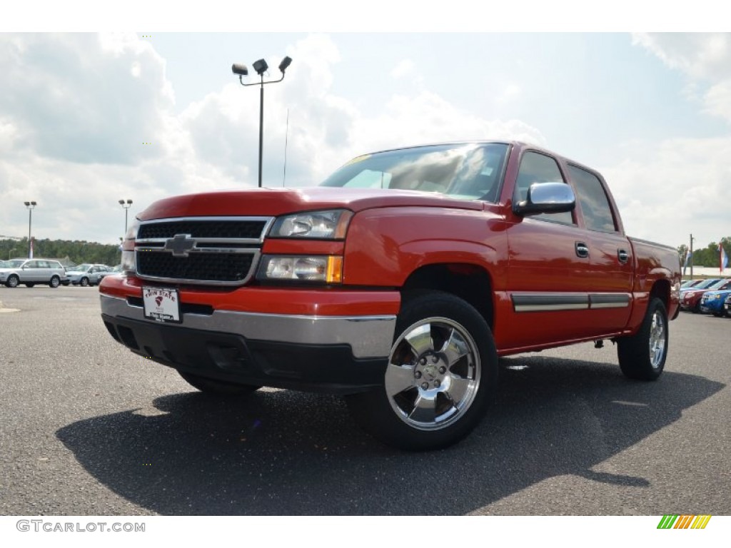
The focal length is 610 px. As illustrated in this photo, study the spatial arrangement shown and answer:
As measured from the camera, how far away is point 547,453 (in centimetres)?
329

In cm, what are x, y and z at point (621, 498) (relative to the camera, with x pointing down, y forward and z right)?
(97, 264, 110)

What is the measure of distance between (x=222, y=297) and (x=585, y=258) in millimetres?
2825

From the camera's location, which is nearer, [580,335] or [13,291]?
[580,335]

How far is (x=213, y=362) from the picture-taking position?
2.85 metres

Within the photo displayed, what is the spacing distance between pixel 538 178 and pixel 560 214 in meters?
0.32

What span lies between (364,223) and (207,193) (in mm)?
858

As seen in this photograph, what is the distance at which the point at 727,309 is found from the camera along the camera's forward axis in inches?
815

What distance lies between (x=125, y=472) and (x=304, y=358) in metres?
1.00

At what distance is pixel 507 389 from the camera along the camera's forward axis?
5.09m

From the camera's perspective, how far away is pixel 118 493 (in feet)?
8.33

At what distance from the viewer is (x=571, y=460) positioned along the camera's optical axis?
3172 mm

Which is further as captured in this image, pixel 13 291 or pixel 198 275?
pixel 13 291

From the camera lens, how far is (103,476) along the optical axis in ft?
8.94

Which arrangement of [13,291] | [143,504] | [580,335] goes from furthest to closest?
[13,291]
[580,335]
[143,504]

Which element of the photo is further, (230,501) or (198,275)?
(198,275)

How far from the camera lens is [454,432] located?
10.5 ft

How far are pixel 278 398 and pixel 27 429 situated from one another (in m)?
1.60

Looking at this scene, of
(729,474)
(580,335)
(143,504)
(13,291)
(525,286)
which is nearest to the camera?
(143,504)

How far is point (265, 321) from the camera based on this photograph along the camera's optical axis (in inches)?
104

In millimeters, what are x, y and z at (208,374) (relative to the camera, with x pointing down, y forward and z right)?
(486, 2965, -759)

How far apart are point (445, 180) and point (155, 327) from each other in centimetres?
200

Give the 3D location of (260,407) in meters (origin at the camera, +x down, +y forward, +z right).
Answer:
(0.90, 4.12, -0.70)
